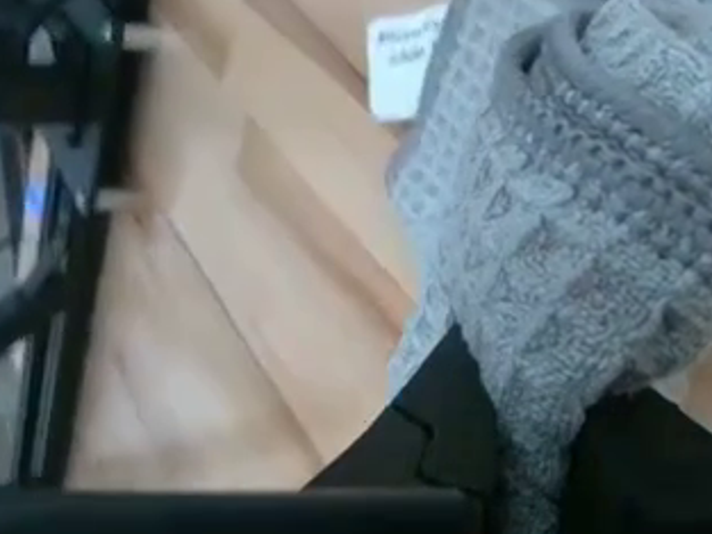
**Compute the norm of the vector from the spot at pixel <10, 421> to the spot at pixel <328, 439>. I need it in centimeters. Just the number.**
40.5

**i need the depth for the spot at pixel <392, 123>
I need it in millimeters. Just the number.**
266

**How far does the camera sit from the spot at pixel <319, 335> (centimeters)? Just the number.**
32.5

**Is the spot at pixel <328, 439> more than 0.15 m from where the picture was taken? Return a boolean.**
true

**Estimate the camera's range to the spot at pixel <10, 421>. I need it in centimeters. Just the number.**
63.3

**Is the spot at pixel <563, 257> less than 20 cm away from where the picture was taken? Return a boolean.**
true

